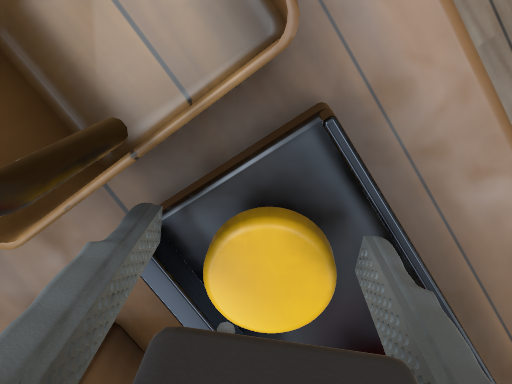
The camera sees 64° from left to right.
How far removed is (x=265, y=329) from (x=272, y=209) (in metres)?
0.051

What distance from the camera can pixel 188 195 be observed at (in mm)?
193

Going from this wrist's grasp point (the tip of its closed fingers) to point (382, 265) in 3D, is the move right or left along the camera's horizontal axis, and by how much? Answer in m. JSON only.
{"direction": "right", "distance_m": 0.042}

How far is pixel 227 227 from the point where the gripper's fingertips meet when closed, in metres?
0.016

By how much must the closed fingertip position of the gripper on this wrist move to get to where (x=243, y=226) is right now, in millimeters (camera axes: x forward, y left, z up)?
(-12, 7, 6)

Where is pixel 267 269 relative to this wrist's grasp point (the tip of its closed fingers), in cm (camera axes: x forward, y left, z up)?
(-0.7, -0.3, -1.1)

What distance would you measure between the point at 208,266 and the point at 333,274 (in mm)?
49

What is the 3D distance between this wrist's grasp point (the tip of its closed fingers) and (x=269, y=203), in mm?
26

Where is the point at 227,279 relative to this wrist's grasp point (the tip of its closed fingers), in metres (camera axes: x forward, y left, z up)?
(-0.004, 0.013, -0.016)

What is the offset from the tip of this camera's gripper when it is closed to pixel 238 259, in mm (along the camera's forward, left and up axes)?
(-8, 9, -7)

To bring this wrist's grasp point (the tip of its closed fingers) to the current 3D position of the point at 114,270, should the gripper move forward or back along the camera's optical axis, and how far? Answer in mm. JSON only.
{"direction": "back", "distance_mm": 52}

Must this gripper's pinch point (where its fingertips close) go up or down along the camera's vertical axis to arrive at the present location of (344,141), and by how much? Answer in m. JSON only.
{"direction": "up", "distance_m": 0.038}

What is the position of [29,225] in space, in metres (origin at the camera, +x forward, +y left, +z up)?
(0.141, 0.078, -0.012)

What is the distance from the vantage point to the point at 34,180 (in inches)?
2.82

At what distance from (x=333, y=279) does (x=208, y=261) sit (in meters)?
0.050

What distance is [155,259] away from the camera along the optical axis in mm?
181

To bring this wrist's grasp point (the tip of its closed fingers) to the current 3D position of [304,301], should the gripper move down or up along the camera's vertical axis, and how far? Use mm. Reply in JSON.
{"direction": "down", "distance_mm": 25}

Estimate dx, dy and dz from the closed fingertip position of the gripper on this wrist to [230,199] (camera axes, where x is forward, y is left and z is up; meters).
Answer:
(0.022, 0.014, 0.016)

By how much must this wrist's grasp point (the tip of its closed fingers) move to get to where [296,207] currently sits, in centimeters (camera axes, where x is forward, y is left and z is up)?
(2.2, -1.7, 1.2)

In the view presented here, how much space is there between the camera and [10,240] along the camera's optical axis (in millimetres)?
130
